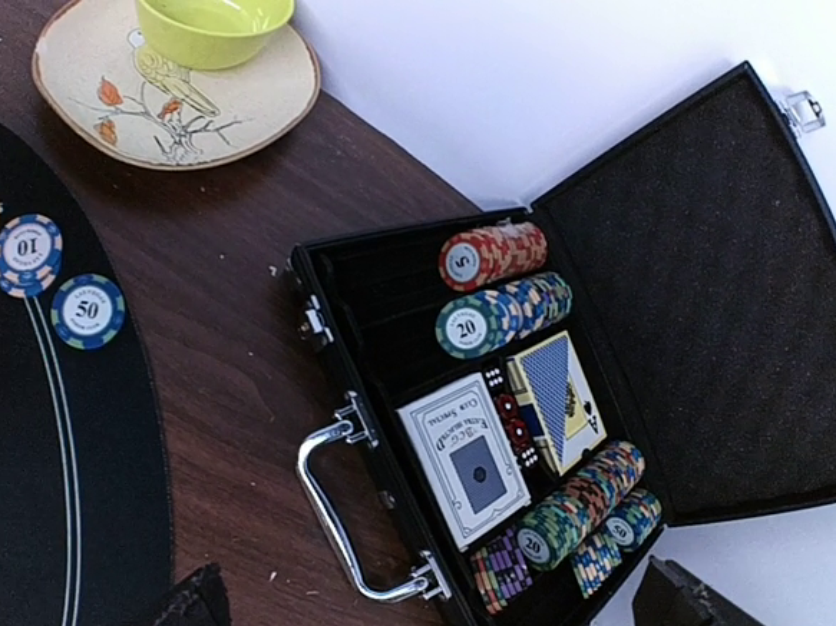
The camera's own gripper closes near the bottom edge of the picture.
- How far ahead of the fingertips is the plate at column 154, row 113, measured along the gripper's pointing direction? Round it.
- 22 centimetres
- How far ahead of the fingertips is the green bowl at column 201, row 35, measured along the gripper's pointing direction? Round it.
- 22 centimetres
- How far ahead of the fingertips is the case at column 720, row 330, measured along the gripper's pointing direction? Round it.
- 22 centimetres
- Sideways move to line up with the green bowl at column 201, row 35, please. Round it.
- left: 14 centimetres
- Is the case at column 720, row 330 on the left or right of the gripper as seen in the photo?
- right
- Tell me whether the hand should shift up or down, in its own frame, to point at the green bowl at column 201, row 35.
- up
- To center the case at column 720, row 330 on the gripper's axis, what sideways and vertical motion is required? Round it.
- right: 20 centimetres and down: 3 centimetres
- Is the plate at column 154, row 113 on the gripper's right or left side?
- left
